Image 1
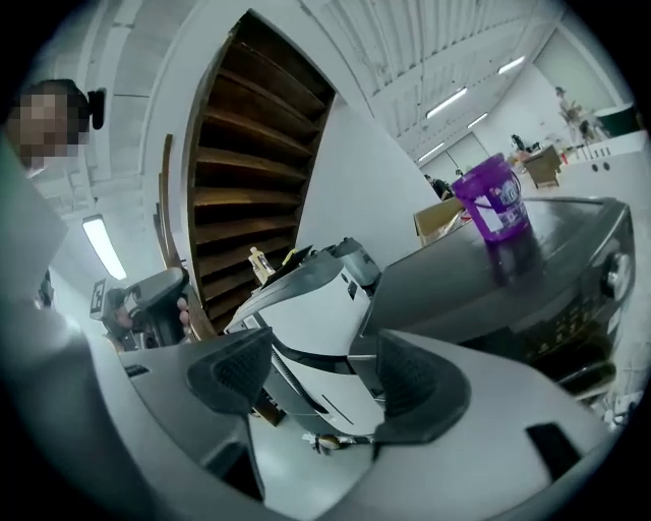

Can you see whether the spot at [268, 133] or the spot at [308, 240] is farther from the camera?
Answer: spot at [308, 240]
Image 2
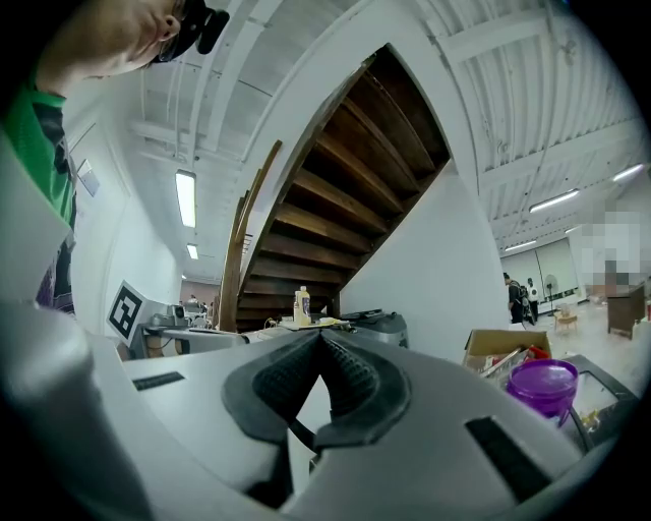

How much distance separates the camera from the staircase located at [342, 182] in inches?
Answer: 44.2
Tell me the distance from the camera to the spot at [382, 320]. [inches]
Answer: 42.5
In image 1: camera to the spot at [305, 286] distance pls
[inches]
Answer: 21.1
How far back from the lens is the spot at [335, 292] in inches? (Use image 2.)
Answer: 80.0
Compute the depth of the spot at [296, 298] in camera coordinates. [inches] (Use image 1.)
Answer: 20.2
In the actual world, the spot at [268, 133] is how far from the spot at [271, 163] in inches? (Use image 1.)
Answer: 10.7
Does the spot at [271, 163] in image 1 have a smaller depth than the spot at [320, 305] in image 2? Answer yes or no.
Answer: yes
